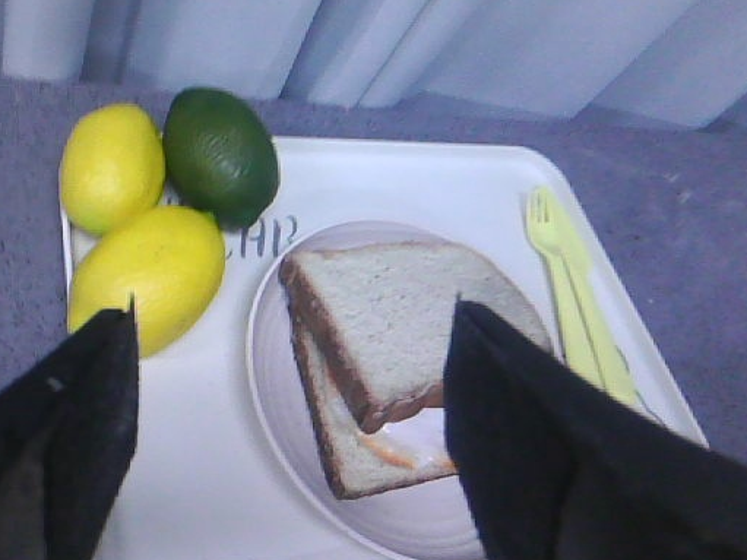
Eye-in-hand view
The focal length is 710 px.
Using depth, how far is the lemon seen at (x=111, y=171) from the sandwich seen at (x=372, y=307)? Report lengths in centimetres. Reply in plain English.
Looks like 15.1 centimeters.
Do you know how wide the lemon seen at (x=111, y=171) is? Report lengths in centimetres. Reply in plain English.
5.7 centimeters
